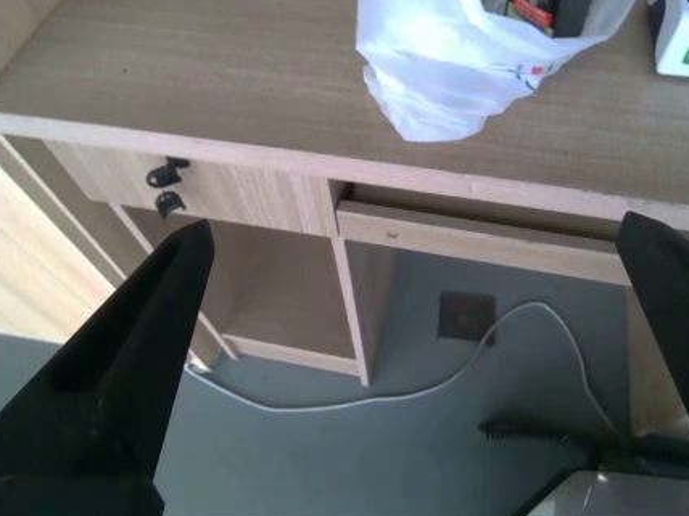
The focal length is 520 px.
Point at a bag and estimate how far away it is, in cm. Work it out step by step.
Pixel: (462, 60)
Edges: (358, 49), (585, 49)
Size in the image = 585 − 358 = 227 px
True size ≈ 16.5 cm
Depth = focal length × true size ÷ size in the image = 520 × 16.5 ÷ 227 = 37.8 cm
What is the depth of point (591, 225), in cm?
49.1
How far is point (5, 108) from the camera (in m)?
0.471
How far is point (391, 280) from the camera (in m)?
1.154
